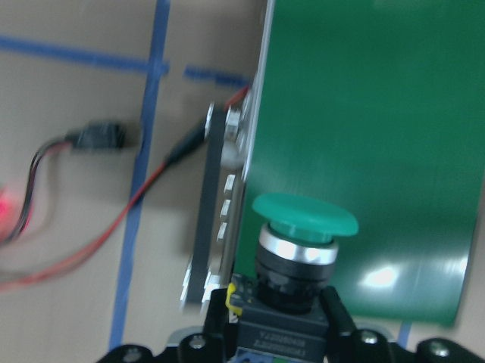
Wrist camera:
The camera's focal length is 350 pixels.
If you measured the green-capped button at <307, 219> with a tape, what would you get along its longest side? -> 3.4cm
